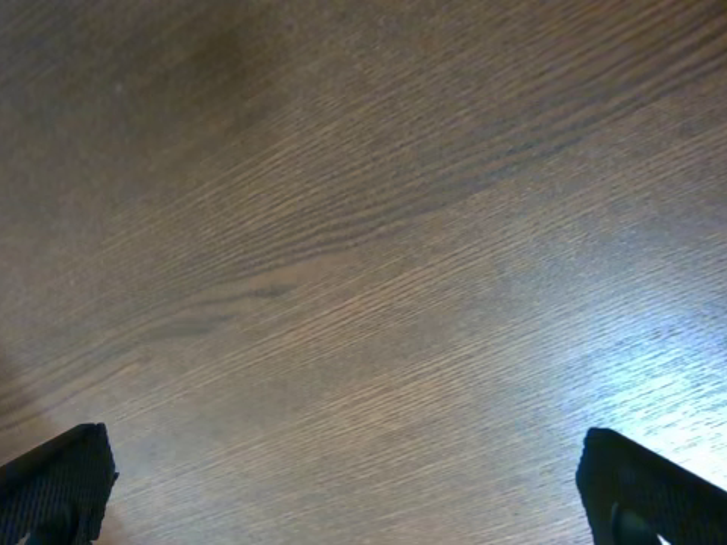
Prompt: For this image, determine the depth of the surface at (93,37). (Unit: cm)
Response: 25.8 centimetres, roughly.

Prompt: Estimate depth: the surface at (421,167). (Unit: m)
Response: It's about 0.251 metres away.

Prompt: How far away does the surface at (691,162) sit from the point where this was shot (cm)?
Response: About 23.5 centimetres.

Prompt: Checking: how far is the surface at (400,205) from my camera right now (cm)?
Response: Maybe 25.5 centimetres.

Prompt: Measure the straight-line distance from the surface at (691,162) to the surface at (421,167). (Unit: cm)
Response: I'd say 12.5 centimetres.

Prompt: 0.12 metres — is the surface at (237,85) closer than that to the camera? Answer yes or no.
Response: no

